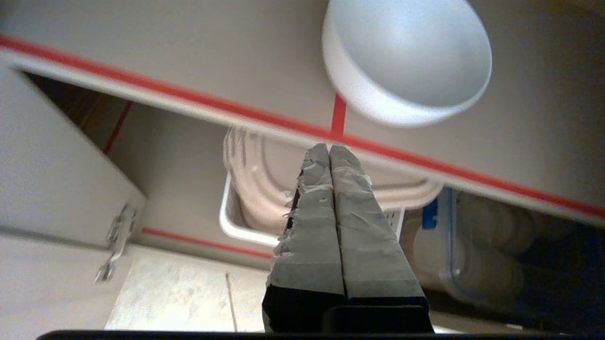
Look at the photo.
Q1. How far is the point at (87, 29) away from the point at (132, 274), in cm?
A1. 53

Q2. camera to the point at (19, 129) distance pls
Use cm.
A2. 22

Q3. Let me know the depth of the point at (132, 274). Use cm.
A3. 60

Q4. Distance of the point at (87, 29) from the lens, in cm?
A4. 20

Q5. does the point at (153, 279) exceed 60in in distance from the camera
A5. no

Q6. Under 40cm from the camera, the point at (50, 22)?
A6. yes

